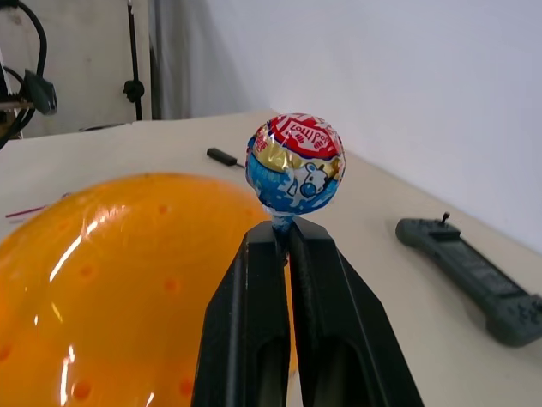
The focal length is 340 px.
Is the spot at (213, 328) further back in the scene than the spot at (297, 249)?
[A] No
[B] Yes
A
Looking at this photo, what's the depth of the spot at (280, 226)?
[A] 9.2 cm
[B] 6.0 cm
A
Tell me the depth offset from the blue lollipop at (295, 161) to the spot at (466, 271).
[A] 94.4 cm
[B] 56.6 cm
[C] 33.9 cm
C
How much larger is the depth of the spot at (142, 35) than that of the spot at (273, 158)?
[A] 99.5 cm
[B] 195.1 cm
A
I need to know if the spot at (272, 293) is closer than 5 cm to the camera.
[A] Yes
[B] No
B
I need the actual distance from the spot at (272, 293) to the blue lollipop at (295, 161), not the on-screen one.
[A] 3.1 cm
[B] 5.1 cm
A
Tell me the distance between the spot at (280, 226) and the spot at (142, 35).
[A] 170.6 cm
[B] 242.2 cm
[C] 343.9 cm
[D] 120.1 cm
D
